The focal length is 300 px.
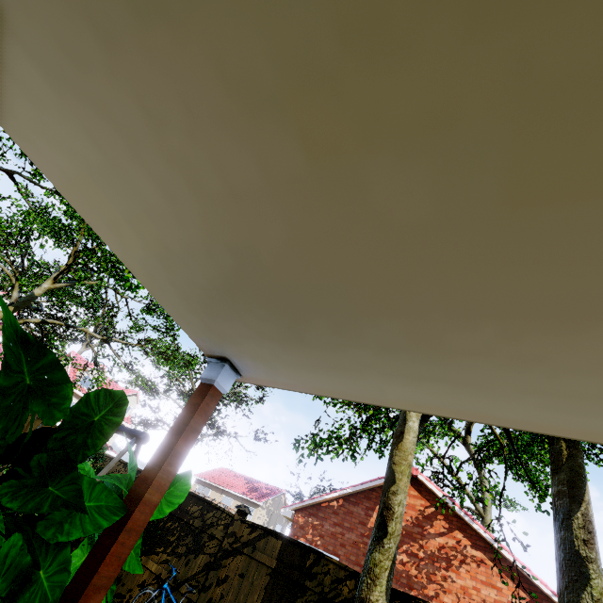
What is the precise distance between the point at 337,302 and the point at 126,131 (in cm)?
101

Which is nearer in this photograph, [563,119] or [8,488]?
[563,119]

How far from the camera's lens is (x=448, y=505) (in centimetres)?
1227

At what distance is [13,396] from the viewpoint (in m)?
1.09

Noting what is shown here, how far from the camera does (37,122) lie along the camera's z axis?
119cm

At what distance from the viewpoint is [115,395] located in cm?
169

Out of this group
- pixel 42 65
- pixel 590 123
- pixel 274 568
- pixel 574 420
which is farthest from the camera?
pixel 274 568

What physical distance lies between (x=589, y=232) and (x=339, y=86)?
0.73 m

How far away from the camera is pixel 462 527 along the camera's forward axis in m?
11.8

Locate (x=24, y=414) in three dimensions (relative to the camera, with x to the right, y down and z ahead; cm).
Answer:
(-106, 43, 116)

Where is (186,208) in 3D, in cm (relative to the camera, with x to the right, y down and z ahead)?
(-47, -38, 123)

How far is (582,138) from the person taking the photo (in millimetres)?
645

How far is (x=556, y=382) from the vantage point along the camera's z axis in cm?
117

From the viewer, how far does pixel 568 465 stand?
782cm

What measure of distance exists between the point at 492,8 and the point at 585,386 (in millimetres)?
1256

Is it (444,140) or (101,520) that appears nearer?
(444,140)

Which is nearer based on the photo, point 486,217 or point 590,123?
point 590,123

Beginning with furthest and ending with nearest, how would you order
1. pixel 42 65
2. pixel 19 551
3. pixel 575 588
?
1. pixel 575 588
2. pixel 19 551
3. pixel 42 65

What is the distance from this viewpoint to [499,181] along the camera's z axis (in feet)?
2.49

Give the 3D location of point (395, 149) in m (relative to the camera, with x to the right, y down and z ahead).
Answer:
(0.25, -0.40, 0.79)

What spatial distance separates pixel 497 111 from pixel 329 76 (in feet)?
1.29

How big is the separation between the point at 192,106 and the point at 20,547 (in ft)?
5.35

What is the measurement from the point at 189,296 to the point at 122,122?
90 cm
